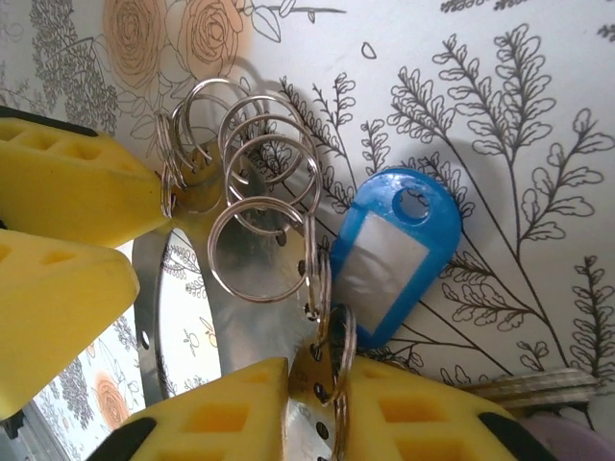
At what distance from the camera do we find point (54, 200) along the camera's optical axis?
0.378 feet

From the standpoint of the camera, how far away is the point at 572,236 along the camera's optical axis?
63 millimetres

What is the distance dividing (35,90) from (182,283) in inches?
5.46

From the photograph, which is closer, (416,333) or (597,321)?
(597,321)

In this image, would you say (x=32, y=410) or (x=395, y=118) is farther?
(x=32, y=410)

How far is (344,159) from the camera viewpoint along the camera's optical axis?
0.087 meters

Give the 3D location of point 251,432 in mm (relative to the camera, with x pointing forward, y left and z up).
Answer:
(60, 10, -33)

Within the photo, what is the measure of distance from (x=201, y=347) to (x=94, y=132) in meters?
0.086

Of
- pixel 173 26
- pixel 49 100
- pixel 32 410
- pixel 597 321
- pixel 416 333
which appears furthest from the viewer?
pixel 32 410

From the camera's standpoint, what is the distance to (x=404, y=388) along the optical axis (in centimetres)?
7.2

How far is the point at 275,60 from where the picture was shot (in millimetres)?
94

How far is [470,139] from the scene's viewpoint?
7.0 cm

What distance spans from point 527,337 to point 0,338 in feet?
0.337

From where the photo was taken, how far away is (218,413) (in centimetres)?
7.2

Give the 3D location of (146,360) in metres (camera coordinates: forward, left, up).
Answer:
(0.168, 0.074, -0.059)

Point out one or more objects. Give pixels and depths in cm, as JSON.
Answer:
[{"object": "bare key blade", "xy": [538, 387], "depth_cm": 7.1}, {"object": "blue-headed key", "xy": [394, 250], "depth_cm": 7.8}]

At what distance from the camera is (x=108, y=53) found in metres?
0.140
